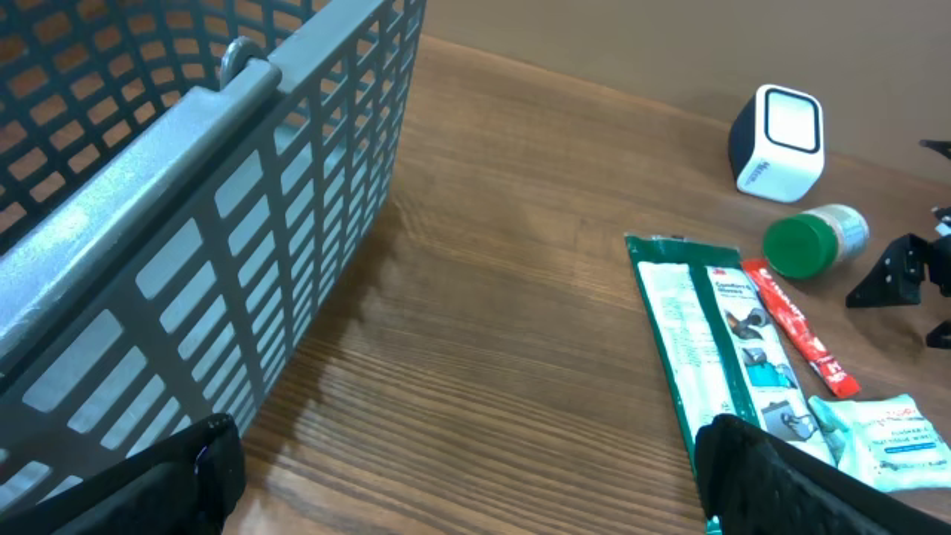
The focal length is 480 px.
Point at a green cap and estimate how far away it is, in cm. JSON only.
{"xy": [800, 244], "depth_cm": 50.0}
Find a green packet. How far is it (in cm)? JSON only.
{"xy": [728, 370], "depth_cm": 42.8}
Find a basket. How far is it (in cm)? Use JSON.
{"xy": [199, 140], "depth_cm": 13.1}
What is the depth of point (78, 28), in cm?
30.0
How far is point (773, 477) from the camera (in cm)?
7.6
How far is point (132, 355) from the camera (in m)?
0.16
